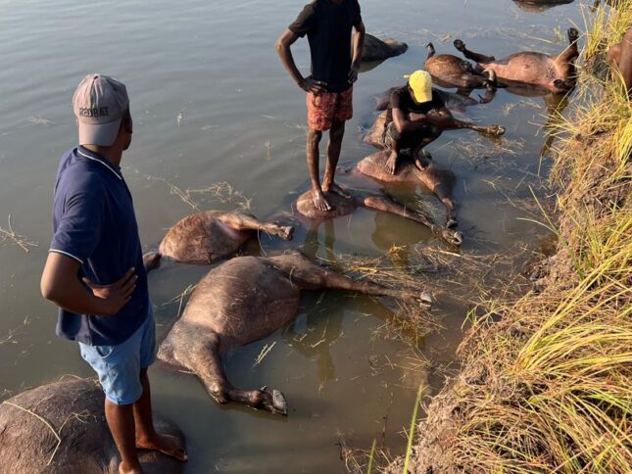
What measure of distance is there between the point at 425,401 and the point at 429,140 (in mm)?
3515

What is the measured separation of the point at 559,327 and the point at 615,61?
475 centimetres

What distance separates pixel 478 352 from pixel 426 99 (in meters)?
3.40

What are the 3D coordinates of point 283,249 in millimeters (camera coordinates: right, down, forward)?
(-328, 123, 4958)

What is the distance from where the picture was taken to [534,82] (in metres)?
8.49

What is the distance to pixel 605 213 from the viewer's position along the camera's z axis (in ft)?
11.7

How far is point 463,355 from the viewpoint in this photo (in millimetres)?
3451

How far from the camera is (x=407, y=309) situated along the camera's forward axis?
401 centimetres

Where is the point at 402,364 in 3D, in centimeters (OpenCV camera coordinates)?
(62, 92, 356)

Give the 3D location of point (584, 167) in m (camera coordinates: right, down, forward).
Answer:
(2.29, -0.59, 4.28)

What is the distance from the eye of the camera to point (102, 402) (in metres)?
2.87

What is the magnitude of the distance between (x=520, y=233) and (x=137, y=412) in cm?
392

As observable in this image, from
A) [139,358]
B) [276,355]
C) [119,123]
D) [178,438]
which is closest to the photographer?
[119,123]

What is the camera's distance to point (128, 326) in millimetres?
2233

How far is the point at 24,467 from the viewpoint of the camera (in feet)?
8.06

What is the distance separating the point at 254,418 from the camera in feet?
10.7

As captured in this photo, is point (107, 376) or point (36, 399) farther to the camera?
point (36, 399)

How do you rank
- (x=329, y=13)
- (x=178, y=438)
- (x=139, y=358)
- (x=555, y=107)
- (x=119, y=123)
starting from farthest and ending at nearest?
(x=555, y=107), (x=329, y=13), (x=178, y=438), (x=139, y=358), (x=119, y=123)

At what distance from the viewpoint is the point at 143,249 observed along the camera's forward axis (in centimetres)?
498

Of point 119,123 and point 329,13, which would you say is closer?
point 119,123

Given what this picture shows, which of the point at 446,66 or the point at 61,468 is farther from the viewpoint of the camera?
the point at 446,66

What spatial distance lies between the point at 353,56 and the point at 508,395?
165 inches

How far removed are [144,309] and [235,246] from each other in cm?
247
